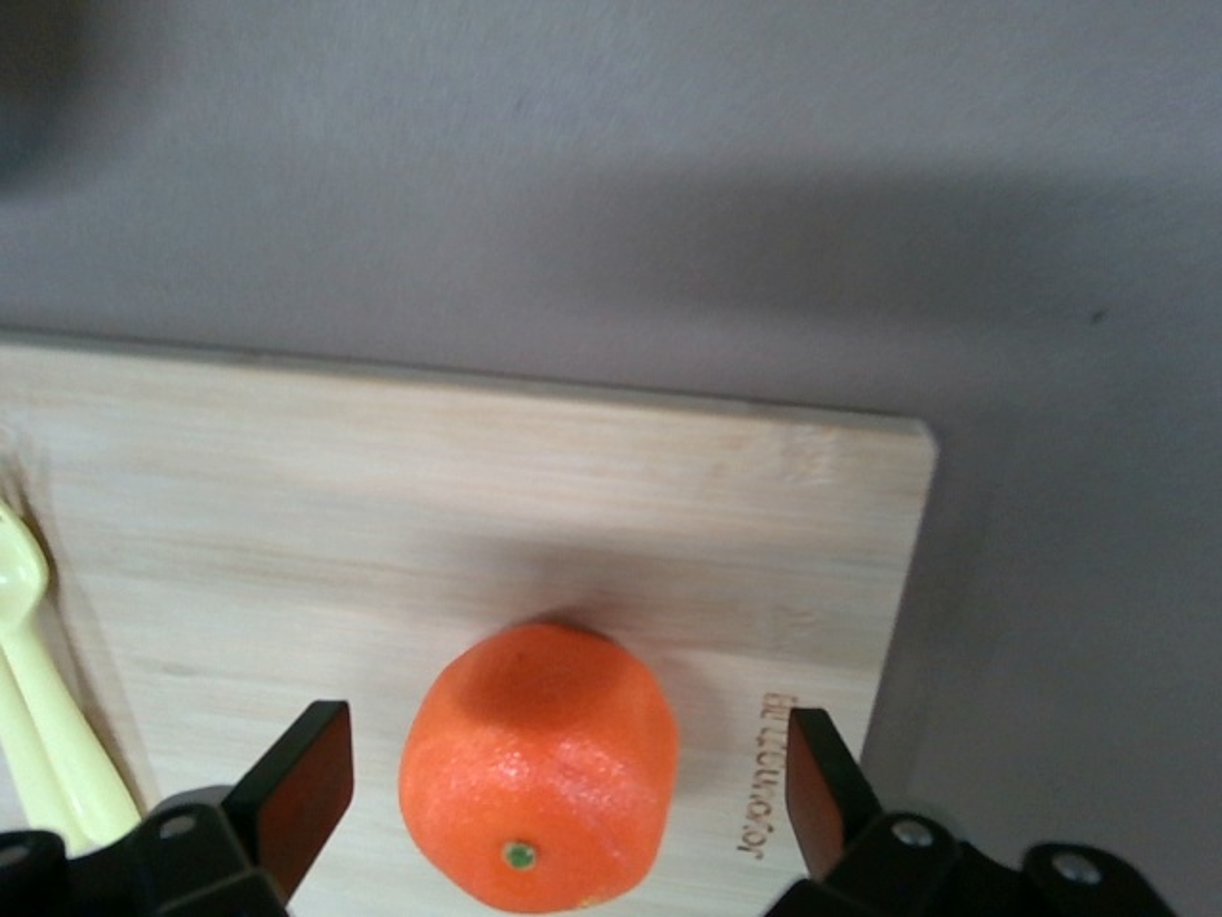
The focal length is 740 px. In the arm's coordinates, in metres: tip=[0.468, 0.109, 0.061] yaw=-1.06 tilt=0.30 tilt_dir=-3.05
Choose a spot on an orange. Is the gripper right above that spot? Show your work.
Orange: pixel (543, 763)
Where the gripper would land: (586, 682)
Error right in the image ≈ -0.008 m
Error up in the image ≈ -0.009 m
Image right, in the arm's axes = (cos(yaw), sin(yaw)) = (cos(-1.06), sin(-1.06)) = (0.489, -0.872)
Image up, in the arm's axes = (-sin(yaw), cos(yaw)) = (0.872, 0.489)
Move = error right × image right + error up × image up = -0.008 × (0.489, -0.872) + (-0.009) × (0.872, 0.489) = (-0.012, 0.003) m
Target = tip + move = (0.468, 0.109) + (-0.012, 0.003) = (0.456, 0.112) m
Length of the move = √((-0.012)² + 0.003²) = 0.012 m
Lined up (within 0.02 m)? 0.012 < 0.02, so yes
